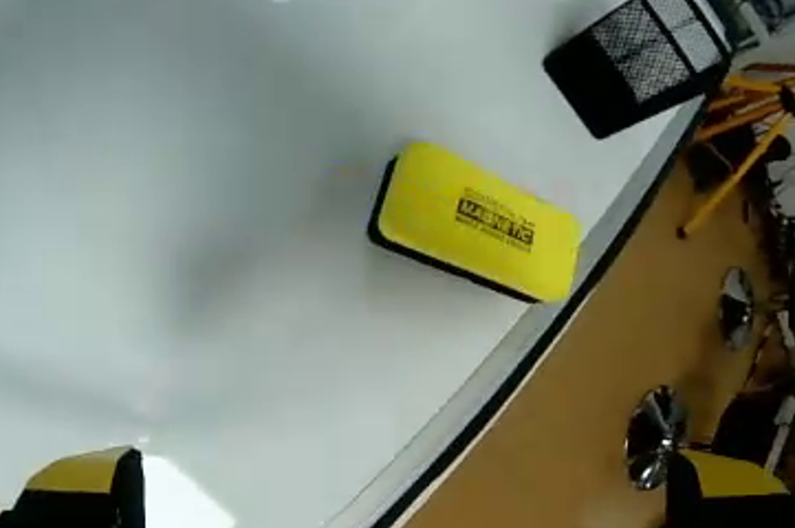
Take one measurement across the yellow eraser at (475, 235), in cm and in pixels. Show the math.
Physical size ≈ 5.2 cm
Edge pixels: (460, 276), (497, 179)
Size in the image = sqrt((497 - 460)^2 + (276 - 179)^2) = 104 px
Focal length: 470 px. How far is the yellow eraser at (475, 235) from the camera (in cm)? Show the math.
Depth = focal length * physical size / size in the image = 470 * 5.2 / 104 = 23.5 cm
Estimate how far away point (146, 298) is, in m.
0.179
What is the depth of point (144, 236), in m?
0.182
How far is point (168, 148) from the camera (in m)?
0.192
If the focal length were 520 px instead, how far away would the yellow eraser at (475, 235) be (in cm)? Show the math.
Depth = focal length * physical size / size in the image = 520 * 5.2 / 104 = 26.0 cm
